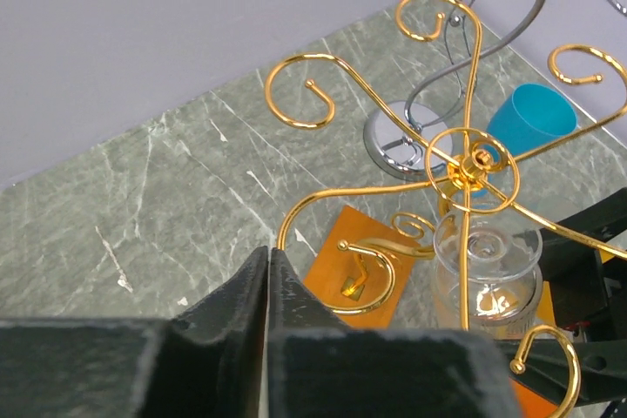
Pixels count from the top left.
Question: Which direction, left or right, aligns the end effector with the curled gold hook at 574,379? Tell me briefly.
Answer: The answer is right.

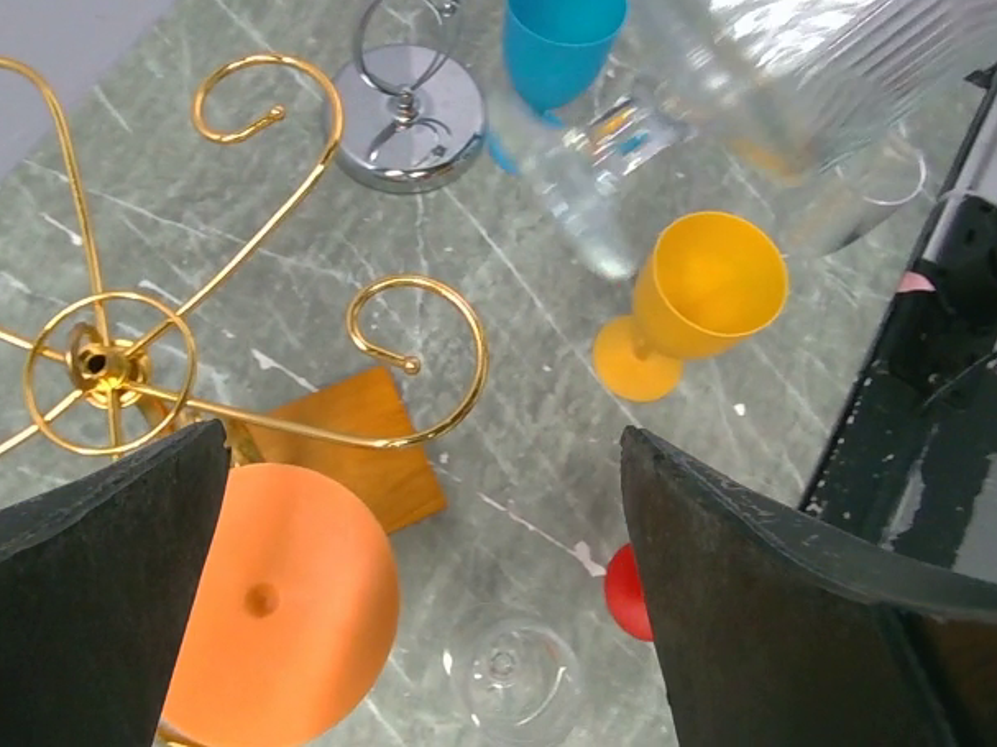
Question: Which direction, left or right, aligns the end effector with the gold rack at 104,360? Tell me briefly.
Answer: The answer is left.

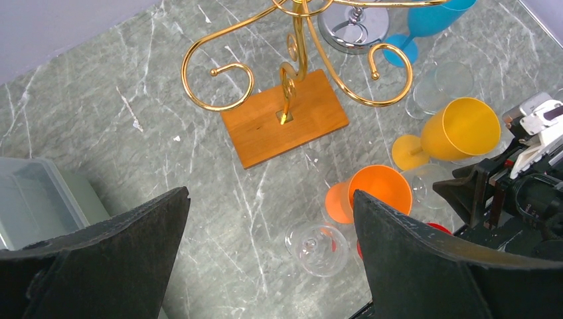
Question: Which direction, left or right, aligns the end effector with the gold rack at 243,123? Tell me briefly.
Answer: The answer is left.

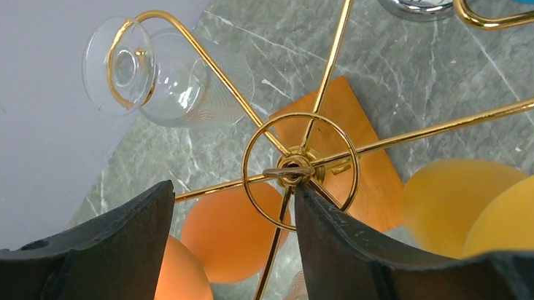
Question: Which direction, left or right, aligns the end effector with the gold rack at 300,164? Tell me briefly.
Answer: The answer is right.

